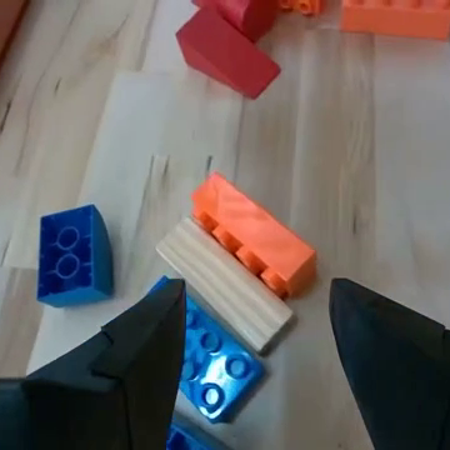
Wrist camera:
The estimate for the length of the red block seen at (220, 51) is 2.6 inches.
The breadth of the blue block seen at (75, 261) is about 1.4 inches.
At full length, the blue block seen at (75, 261) measures close to 2.0 inches.
The orange studded block seen at (268, 248) measures 1.0 inches across.
The breadth of the red block seen at (220, 51) is about 1.3 inches.
The estimate for the length of the orange studded block seen at (268, 248) is 2.8 inches.
